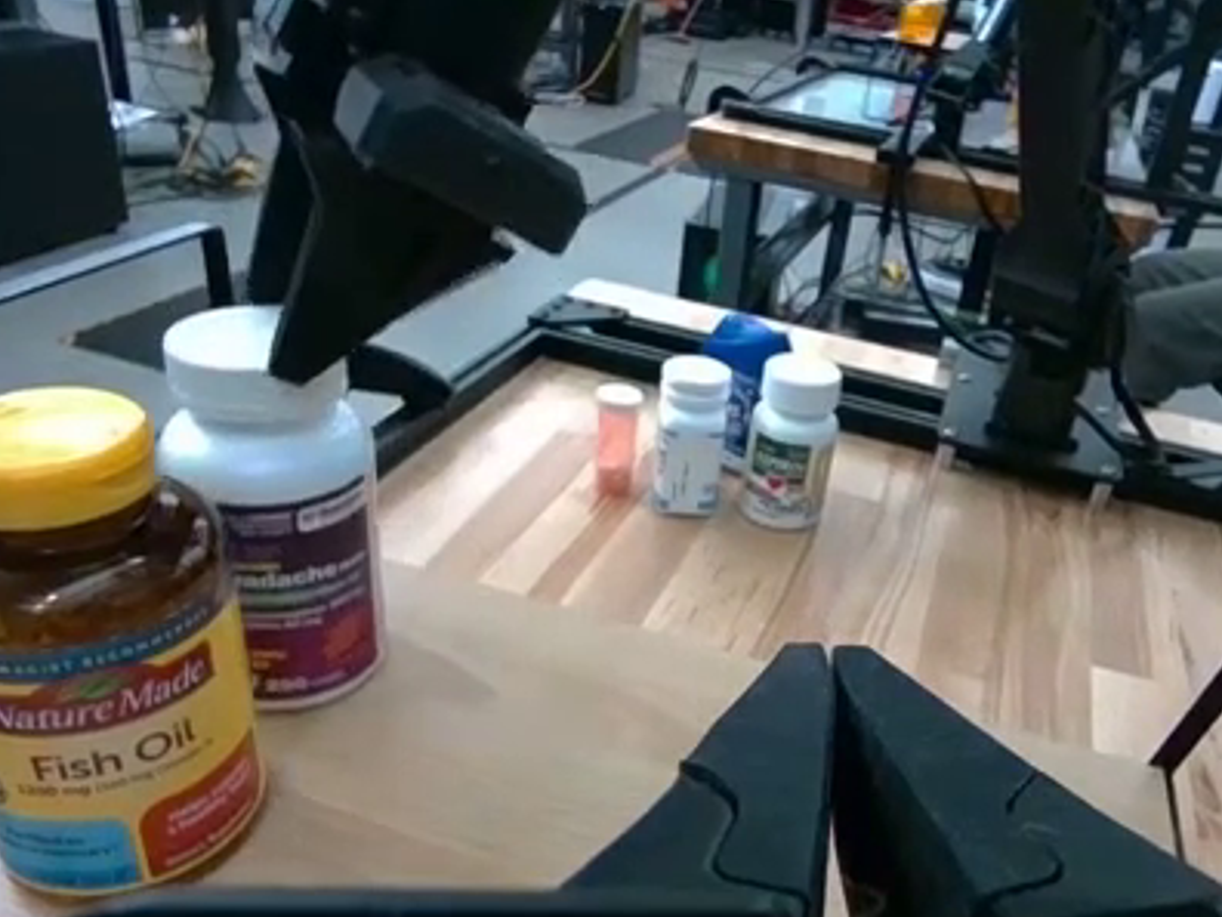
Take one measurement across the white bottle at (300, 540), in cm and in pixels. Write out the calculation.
Physical span ≈ 13.6 cm
Endpoints: (209, 312), (358, 685)
Span in pixels = sqrt((358 - 209)^2 + (685 - 312)^2) = 402 px
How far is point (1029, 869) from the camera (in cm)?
6.1
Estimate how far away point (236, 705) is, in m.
0.281
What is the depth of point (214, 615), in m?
0.264
